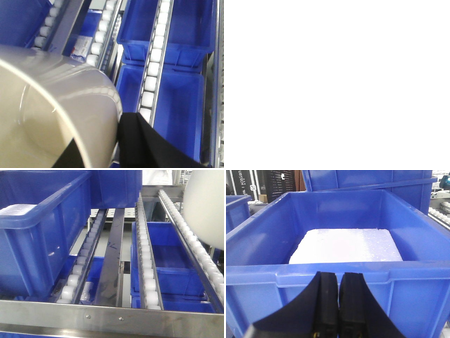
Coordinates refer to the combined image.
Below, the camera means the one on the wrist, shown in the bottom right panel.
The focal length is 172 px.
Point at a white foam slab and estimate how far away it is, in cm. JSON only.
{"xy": [345, 245], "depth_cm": 42.9}
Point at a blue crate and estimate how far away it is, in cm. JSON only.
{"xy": [338, 212], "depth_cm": 62.0}
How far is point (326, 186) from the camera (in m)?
0.607
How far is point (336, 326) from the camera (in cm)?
7.6
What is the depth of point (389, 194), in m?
0.515
